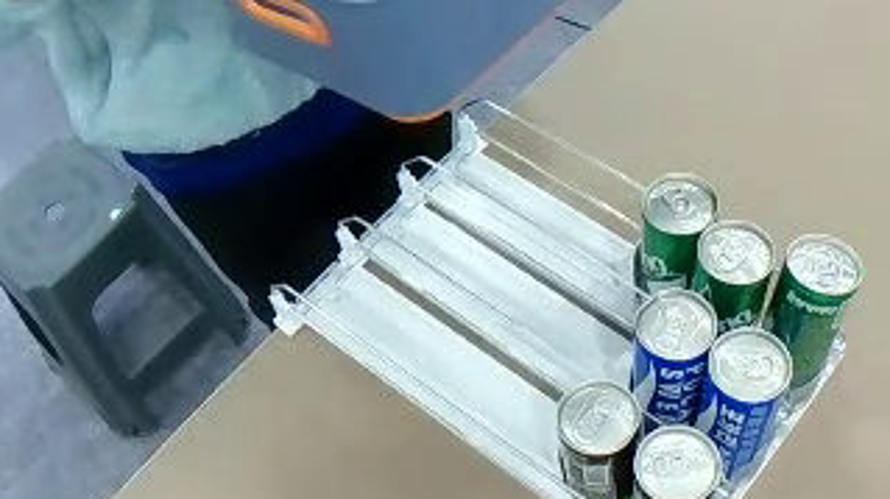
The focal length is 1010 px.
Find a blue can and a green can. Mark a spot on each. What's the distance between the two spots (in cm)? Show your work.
Blue can: pixel (751, 363), depth ≈ 60.1 cm
Green can: pixel (818, 280), depth ≈ 62.3 cm
Offset in the image plane ≈ 7.2 cm
Depth offset = 62.3 − 60.1 = 2.2 cm
Straight-line distance = √(offset in the image plane² + depth offset²) = √(7.2² + 2.2²) = 7.5 cm
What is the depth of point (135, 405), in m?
1.69
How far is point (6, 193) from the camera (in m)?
1.51
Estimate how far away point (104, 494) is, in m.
1.70
